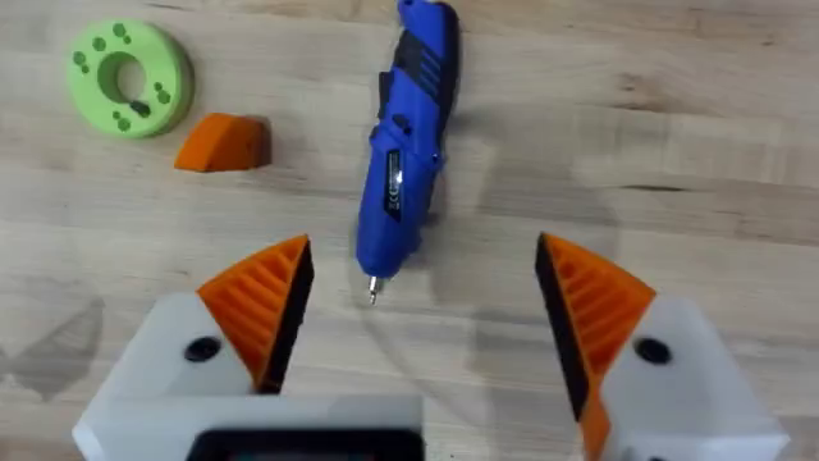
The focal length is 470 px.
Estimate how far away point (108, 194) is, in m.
0.39
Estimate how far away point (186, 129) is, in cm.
37.6
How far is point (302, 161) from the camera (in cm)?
37.6
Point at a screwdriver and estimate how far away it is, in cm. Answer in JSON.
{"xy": [402, 140], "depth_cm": 32.9}
